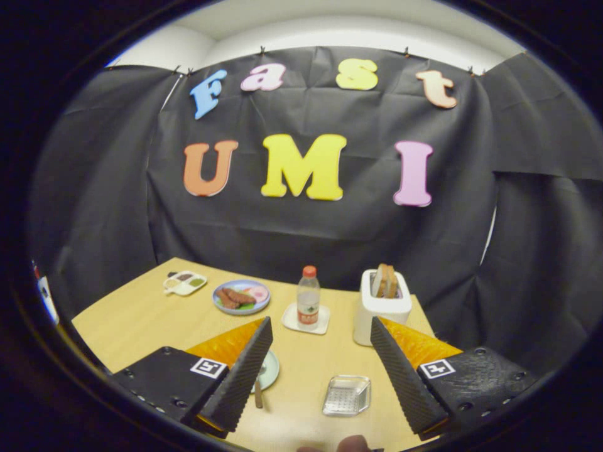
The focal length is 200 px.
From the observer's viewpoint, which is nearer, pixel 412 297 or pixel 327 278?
pixel 412 297

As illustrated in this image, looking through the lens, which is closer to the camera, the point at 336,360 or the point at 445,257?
the point at 336,360

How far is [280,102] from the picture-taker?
69.2cm

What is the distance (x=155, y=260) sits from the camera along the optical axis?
38.88 inches

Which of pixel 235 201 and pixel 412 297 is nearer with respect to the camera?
pixel 412 297

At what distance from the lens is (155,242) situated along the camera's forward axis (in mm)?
972

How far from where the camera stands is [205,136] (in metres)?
0.791

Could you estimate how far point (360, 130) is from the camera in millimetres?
663

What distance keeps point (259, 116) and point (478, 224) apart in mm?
1056

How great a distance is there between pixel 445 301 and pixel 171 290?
3.755 feet

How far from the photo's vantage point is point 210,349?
3.26 inches

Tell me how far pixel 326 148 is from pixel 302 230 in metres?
0.374

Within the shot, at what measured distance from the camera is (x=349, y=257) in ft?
2.562

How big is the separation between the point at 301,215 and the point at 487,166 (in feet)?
2.712

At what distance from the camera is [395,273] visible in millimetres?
502

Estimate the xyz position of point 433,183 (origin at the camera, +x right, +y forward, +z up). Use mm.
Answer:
(502, 642, 193)

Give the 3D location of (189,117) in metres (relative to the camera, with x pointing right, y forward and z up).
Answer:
(-0.619, 0.786, 0.653)

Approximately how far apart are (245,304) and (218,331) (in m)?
0.147

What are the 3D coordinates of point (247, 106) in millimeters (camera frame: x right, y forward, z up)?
(-262, 723, 606)

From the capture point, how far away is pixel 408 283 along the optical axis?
0.739 m

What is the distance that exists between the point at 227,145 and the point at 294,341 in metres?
0.871
